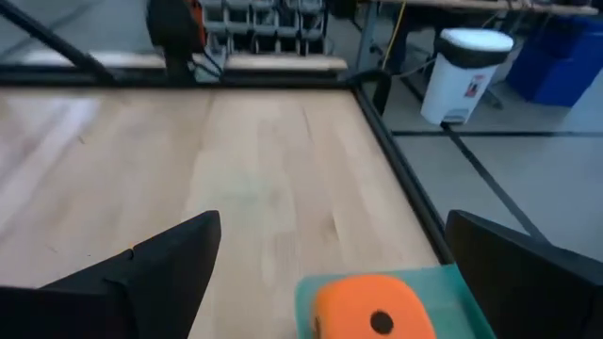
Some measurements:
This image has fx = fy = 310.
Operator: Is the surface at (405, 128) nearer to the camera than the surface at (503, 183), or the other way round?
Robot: The surface at (503, 183) sits closer.
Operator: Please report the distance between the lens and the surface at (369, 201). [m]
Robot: Estimated at 0.427 m.
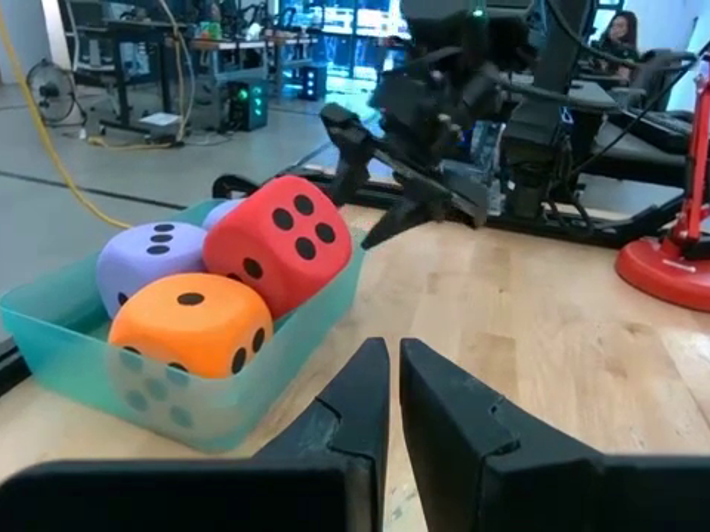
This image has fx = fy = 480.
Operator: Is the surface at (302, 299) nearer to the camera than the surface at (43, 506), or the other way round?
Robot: The surface at (43, 506) sits closer.
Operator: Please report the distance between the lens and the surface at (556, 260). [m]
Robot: Estimated at 0.598 m.
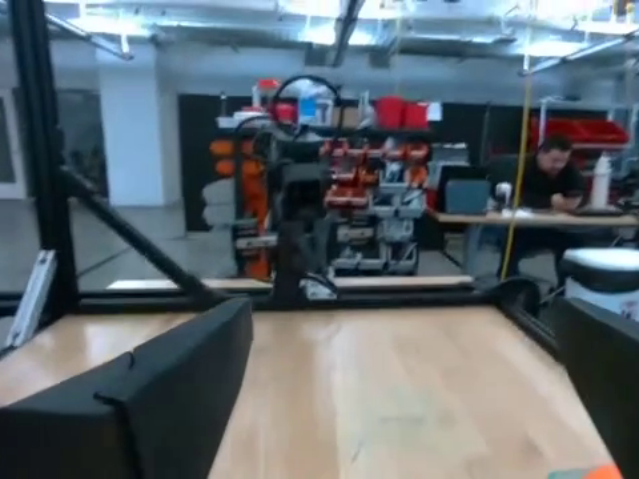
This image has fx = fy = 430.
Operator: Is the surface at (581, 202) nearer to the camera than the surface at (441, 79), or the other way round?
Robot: The surface at (581, 202) sits closer.
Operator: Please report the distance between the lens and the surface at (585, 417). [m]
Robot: Estimated at 0.430 m.
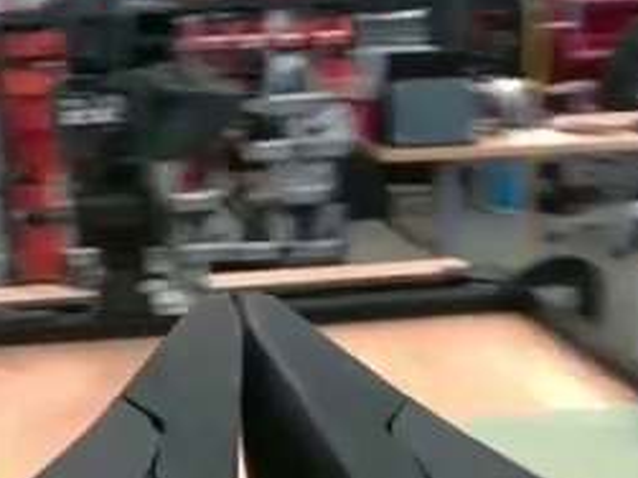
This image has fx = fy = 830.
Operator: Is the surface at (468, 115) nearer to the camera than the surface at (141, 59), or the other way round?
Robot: The surface at (141, 59) sits closer.
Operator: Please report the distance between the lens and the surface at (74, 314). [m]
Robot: Estimated at 0.758 m.
